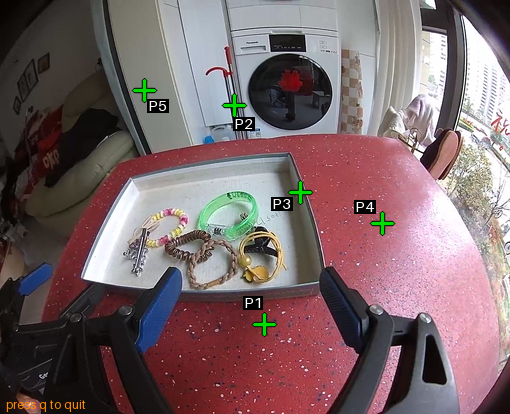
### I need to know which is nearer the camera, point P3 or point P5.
point P3

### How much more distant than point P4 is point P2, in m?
0.661 metres

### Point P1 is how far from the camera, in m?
0.167 metres

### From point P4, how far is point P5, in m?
1.040 metres

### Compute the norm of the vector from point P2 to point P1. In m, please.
0.989 metres

